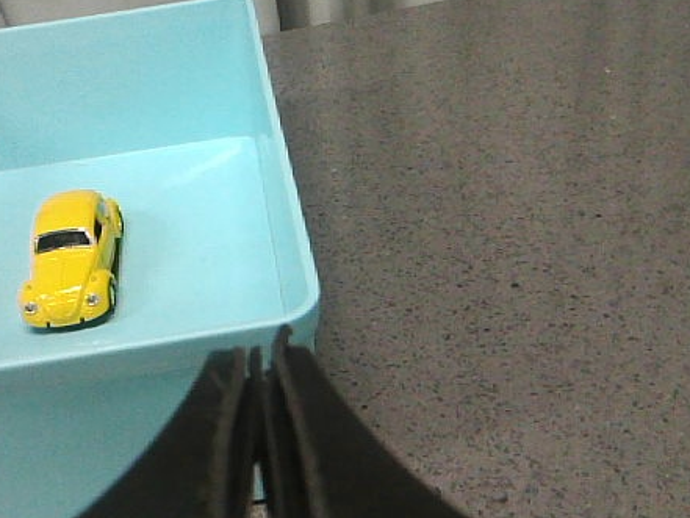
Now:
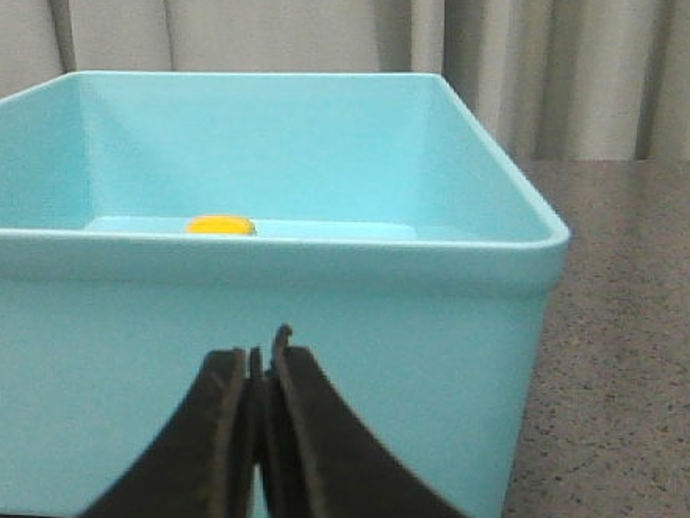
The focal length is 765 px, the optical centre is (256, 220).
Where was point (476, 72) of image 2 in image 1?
out of view
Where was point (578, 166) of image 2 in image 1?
[405, 17]
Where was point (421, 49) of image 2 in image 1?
out of view
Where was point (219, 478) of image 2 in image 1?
on the gripper
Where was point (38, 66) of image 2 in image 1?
out of view
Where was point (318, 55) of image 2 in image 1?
out of view
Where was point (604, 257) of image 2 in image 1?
[420, 141]
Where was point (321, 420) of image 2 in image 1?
on the gripper
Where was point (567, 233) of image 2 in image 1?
[319, 292]
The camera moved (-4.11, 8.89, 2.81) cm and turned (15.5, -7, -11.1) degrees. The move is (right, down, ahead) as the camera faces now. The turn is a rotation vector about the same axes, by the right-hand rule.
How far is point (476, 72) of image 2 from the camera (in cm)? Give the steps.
Same point in image 1: out of view, so can't triangulate
Depth ≈ 68.6 cm
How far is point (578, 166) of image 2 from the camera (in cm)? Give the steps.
Same point in image 1: (405, 17)
Lens distortion: small
Without the rotation = (405, 17) rotated by (-15.5, 7, 11.1) degrees = (516, 266)
Disparity in y = 266 - 166 = 100 px
Pixels from centre = 266 - 220 = 46 px
Depth = (focal length · move down - pixels from centre · move ahead) / disparity = (765 · 8.89 - 46 · 2.81) / 100 = (6800.85 - 129.26) / 100 = 6671.59 / 100 = 66.7 cm
